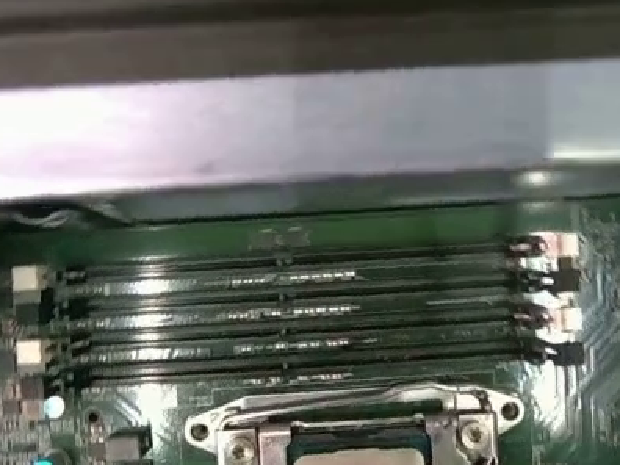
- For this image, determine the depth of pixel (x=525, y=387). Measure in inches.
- About 7.4in.
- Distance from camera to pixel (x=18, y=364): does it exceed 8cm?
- Yes.
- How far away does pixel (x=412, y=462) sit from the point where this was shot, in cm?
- About 18.0cm.
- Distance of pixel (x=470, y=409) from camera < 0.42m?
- Yes.
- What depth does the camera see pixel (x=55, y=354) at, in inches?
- About 6.9in.
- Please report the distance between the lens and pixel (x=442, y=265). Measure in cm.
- About 18.7cm.
